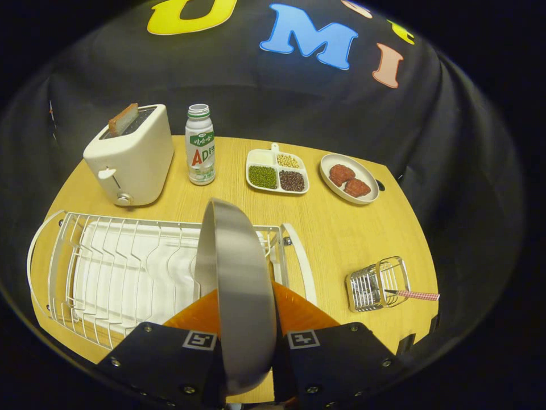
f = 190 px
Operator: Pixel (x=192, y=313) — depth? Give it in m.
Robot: Close to 0.078 metres.
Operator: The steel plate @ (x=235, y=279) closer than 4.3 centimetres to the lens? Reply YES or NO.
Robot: NO.
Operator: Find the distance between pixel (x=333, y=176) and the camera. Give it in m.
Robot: Close to 0.501 metres.
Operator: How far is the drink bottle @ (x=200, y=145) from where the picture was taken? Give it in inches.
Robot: About 11.8 inches.
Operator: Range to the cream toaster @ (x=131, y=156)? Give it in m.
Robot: Depth: 0.217 metres.
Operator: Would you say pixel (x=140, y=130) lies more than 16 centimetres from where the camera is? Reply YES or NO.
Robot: YES.
